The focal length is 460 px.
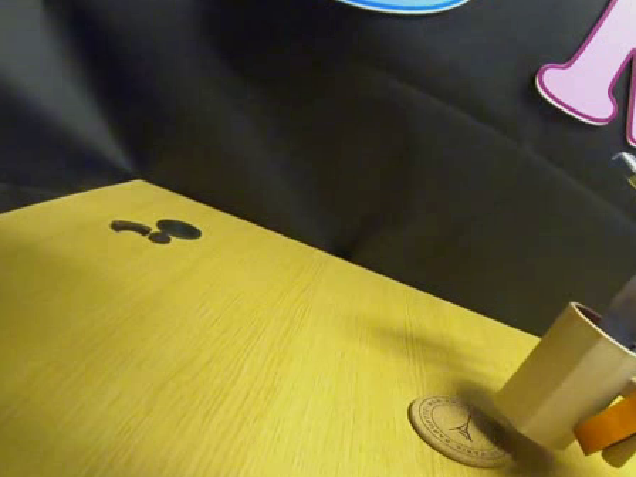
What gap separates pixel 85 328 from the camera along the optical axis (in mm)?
276

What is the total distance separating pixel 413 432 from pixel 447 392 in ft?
0.30

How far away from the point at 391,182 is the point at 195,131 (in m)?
0.27

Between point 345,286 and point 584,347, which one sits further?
point 345,286

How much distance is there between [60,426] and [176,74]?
19.76 inches

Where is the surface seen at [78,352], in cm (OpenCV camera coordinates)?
(-15.3, 7.1, 24.9)

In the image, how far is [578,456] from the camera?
0.32 m

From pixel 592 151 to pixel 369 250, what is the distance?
1.110ft

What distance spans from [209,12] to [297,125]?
214mm

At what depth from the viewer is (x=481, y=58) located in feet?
1.58

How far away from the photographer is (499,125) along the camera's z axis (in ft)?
1.68

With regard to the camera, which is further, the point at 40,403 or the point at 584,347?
the point at 584,347

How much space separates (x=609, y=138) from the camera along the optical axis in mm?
485

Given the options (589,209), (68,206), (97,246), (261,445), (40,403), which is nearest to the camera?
(40,403)

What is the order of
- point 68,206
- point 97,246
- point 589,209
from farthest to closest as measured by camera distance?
point 589,209
point 68,206
point 97,246

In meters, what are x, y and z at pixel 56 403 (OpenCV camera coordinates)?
(-0.146, 0.089, 0.200)

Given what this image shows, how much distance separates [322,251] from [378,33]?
13.31 inches

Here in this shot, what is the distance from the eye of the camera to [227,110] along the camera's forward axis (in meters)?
0.57

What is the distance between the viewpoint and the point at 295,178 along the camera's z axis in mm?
597

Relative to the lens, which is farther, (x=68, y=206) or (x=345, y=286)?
(x=345, y=286)

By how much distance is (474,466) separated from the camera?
0.875ft

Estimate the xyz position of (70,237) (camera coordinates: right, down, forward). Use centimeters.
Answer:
(-24.0, -1.0, 39.3)

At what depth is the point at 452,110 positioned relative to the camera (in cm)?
51.5
